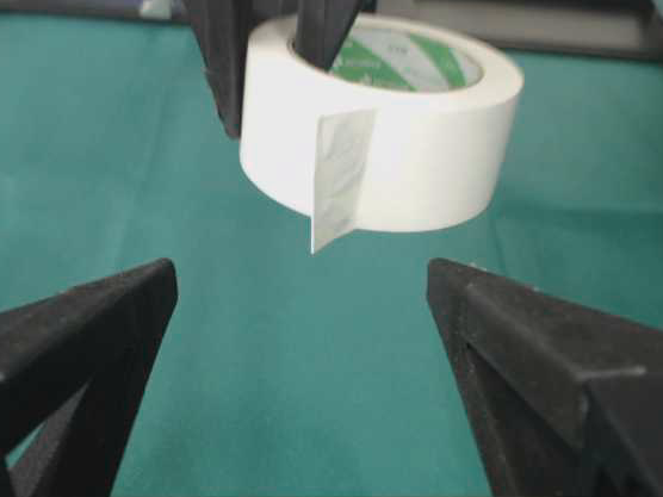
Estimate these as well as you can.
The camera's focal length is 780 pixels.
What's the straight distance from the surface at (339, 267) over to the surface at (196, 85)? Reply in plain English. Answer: Looks like 0.26 m.
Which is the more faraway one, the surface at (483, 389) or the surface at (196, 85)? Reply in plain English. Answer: That's the surface at (196, 85).
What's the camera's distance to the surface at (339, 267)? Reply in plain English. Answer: The camera is 0.48 m from the surface at (339, 267).
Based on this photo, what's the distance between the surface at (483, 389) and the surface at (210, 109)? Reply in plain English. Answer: They're about 0.53 m apart.
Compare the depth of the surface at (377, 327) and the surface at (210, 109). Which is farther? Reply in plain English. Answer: The farther one is the surface at (210, 109).
